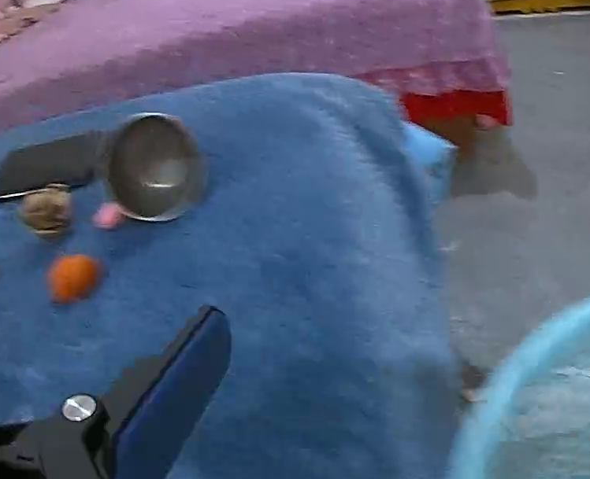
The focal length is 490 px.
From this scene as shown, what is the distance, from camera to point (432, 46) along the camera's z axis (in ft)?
3.176

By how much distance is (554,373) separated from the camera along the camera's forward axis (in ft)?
0.707

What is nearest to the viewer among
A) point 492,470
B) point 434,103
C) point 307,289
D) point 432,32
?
point 492,470

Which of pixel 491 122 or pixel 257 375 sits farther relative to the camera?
pixel 491 122

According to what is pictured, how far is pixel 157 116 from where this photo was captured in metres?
0.341

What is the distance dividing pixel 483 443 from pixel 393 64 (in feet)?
3.138

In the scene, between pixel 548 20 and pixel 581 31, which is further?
pixel 548 20

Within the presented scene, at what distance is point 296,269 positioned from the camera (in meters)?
0.294

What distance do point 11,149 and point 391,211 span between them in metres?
0.477

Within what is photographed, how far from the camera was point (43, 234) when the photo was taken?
0.379 meters

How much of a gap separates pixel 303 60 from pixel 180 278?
0.819 m

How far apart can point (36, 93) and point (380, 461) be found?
1.208 m

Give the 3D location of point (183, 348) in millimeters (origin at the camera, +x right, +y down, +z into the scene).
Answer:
(-24, 23, 100)

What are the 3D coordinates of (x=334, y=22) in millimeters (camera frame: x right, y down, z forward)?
(69, -458, 960)

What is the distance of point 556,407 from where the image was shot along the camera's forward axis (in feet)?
0.722

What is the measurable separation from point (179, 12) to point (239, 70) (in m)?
0.282

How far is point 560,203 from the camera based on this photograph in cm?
100.3

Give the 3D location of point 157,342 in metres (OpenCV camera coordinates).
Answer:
(-0.082, 0.060, 0.272)

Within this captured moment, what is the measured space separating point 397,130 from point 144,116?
0.280m

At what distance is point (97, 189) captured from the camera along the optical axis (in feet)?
1.417

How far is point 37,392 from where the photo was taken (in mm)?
261

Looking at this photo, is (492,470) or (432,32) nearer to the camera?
(492,470)

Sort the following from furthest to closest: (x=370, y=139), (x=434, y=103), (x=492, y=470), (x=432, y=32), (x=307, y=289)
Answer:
(x=434, y=103)
(x=432, y=32)
(x=370, y=139)
(x=307, y=289)
(x=492, y=470)
